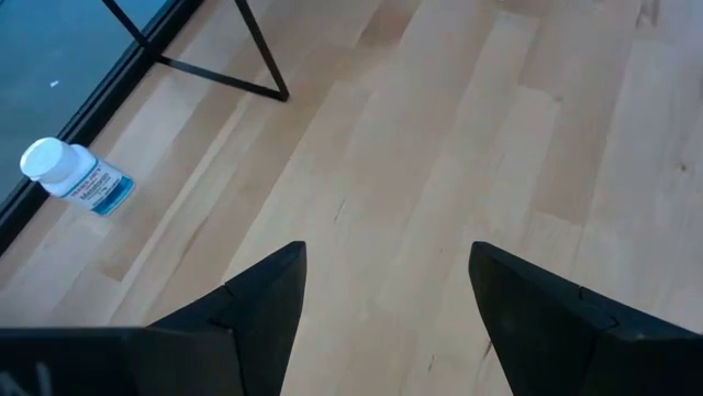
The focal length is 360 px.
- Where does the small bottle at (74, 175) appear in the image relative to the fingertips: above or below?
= Above.
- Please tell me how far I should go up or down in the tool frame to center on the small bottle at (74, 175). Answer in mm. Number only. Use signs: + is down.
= 33
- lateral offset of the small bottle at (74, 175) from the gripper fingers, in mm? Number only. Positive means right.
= -271
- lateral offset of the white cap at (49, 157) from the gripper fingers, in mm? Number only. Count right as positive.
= -281
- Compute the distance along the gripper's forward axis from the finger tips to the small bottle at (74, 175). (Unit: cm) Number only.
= 21.7
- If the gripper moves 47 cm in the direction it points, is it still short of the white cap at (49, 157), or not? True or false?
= False.
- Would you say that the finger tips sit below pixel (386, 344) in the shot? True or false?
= False.
